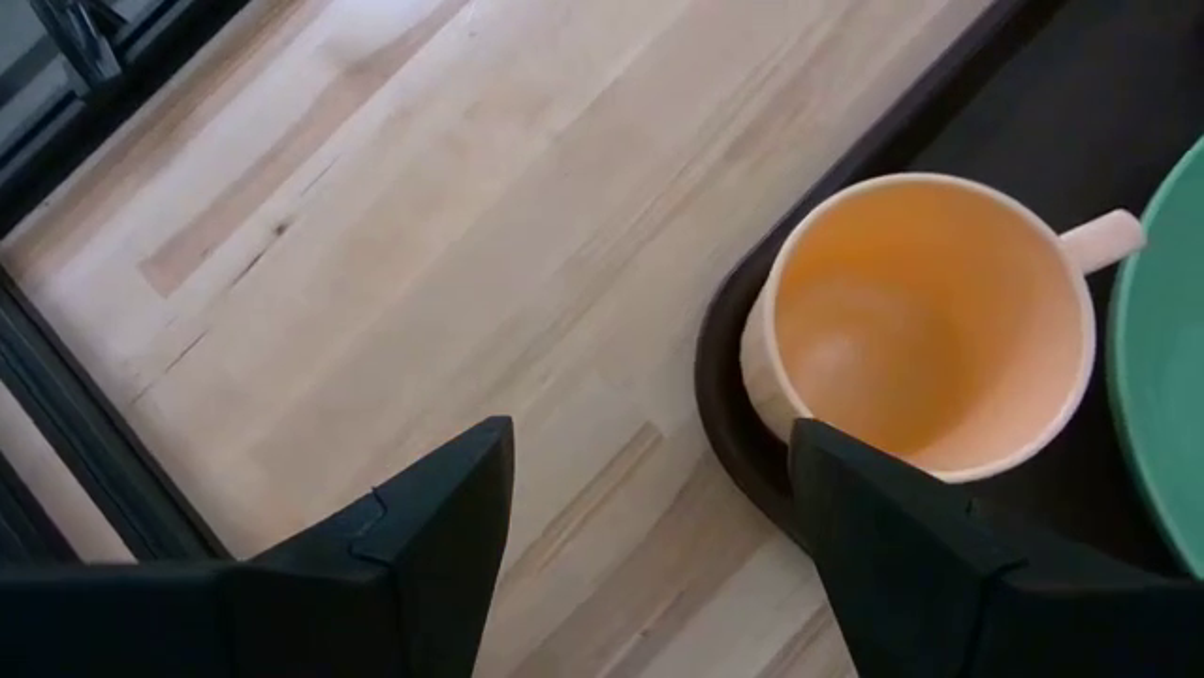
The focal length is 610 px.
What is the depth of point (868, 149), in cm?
25.0
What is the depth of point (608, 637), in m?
0.248
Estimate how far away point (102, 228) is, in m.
0.307
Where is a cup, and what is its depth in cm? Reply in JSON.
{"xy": [917, 339], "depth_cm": 24.0}
